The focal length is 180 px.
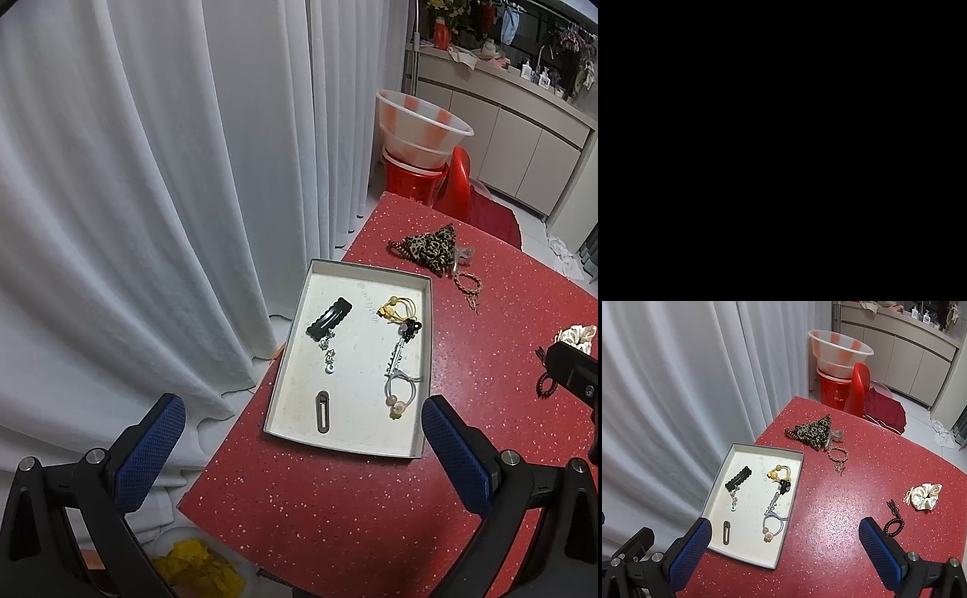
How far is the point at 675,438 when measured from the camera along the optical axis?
516 millimetres

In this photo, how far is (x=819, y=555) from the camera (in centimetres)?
32.2

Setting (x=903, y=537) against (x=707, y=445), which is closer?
(x=903, y=537)

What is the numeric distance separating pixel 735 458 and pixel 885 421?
84.4 cm

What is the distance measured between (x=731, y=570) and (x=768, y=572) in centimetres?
8.6

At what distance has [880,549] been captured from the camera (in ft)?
0.245

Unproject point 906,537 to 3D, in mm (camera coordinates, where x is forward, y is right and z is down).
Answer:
(311, 304, 205)

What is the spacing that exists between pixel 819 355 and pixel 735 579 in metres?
1.245

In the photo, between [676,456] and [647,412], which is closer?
[647,412]

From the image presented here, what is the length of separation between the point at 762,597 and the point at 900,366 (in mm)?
1871

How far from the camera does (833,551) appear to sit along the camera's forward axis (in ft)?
1.063

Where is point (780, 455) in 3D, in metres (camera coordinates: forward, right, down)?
(0.479, -0.012, 0.017)

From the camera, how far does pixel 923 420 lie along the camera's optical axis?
4.271ft

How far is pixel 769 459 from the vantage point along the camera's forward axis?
1.581ft

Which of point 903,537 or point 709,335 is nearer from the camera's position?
point 903,537

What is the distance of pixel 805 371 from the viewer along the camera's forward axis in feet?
3.677

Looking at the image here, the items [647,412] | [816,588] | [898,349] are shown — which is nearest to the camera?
[816,588]

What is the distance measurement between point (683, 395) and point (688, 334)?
19.3cm

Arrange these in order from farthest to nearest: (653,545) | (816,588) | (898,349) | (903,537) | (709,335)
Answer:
(898,349) > (653,545) > (709,335) > (903,537) > (816,588)

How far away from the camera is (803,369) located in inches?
42.84

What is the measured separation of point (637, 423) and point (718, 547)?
1.291 feet

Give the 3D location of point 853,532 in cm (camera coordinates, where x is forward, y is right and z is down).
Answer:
(34.4, 15.9, 18.4)

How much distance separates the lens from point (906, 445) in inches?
18.72
